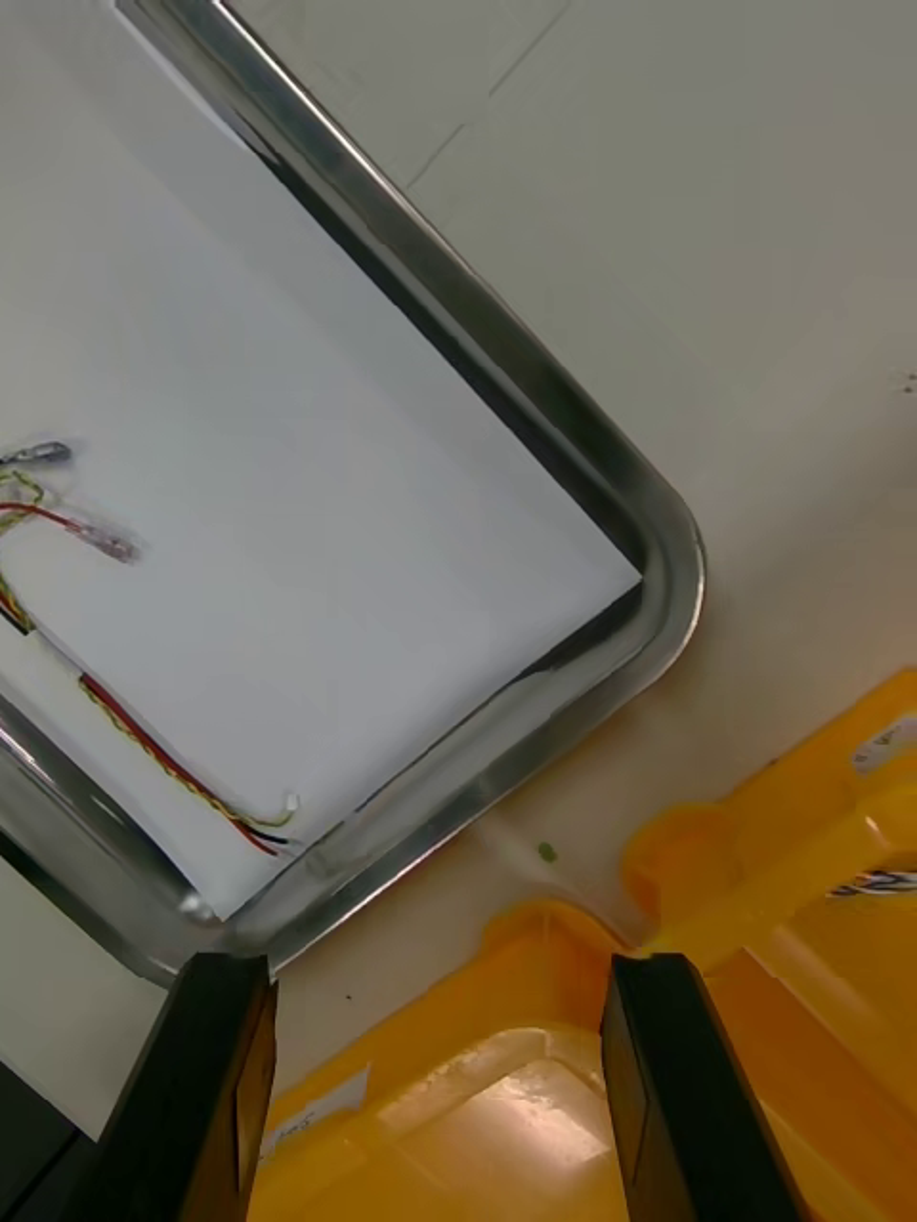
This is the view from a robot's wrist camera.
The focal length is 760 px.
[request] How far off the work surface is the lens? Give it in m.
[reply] 0.240 m
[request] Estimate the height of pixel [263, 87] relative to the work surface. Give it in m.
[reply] 0.019 m
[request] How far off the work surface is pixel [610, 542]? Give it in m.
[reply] 0.015 m
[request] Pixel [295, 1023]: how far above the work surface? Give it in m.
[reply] 0.000 m
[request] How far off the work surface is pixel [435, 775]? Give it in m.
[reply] 0.015 m
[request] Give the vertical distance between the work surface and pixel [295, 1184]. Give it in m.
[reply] 0.067 m
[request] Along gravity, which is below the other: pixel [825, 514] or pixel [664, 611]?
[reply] pixel [825, 514]
